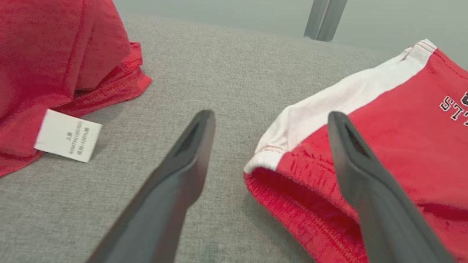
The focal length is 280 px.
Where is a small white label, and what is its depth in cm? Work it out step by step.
Pixel: (68, 132)
Endpoints: (62, 156), (73, 117)
Size in the image = sqrt((73 - 62)**2 + (156 - 117)**2) = 41 px
Real size ~ 2.6 cm
Depth = focal length * real size / size in the image = 280 * 2.6 / 41 = 17.8 cm
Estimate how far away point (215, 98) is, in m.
0.244
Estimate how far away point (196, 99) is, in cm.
24.0
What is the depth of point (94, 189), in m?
0.166
